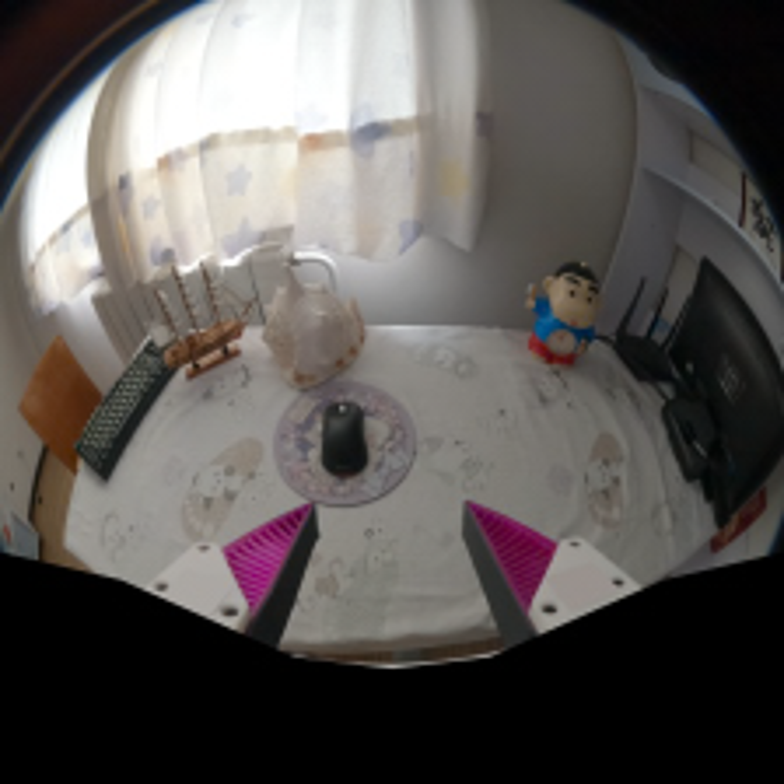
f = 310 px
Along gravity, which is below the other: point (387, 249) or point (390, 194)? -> It's point (387, 249).
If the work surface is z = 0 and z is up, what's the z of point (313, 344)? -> Its height is 78 mm.
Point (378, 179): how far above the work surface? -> It's 297 mm up.
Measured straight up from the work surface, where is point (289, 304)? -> Its height is 125 mm.
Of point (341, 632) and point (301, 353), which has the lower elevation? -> It's point (341, 632).
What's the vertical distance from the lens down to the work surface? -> The camera is at 408 mm.
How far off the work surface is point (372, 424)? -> It's 0 mm up.
